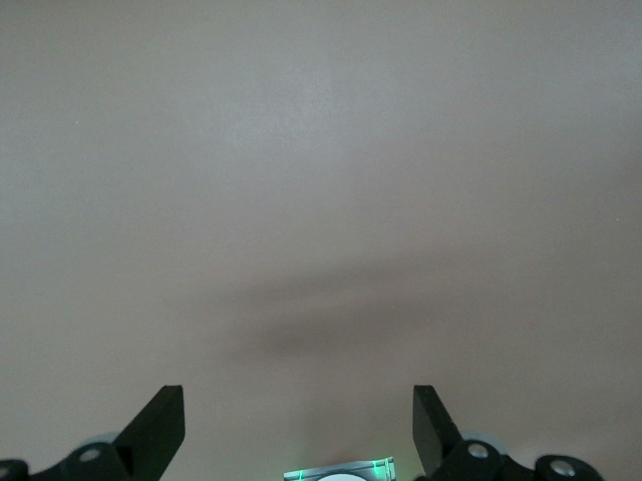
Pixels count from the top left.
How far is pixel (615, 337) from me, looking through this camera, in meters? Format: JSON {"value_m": 0.650}
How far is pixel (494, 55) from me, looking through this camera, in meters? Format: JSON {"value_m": 0.568}
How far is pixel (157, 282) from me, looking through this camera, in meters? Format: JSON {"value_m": 0.614}
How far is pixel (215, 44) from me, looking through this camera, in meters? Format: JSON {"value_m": 0.555}
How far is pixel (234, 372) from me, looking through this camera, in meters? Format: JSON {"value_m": 0.643}
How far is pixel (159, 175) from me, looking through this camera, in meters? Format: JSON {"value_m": 0.586}
